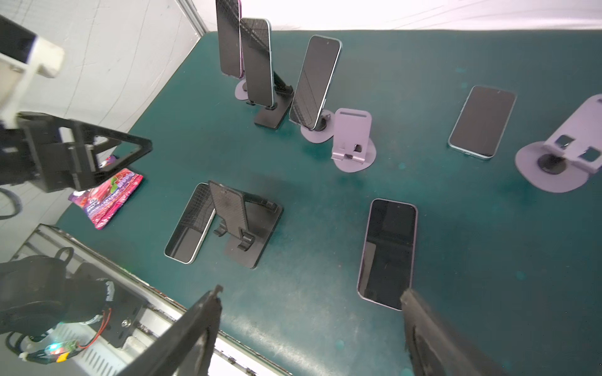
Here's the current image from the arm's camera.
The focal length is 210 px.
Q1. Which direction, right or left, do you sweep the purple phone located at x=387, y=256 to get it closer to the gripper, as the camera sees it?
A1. left

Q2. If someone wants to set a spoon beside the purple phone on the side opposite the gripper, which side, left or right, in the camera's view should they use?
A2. right

